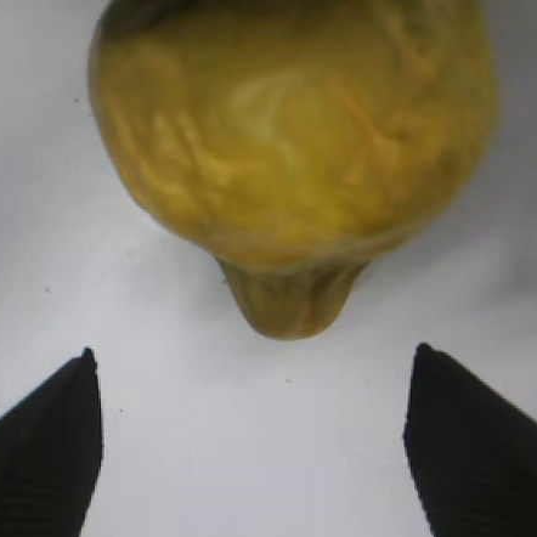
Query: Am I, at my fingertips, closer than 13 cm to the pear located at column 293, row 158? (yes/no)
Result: yes
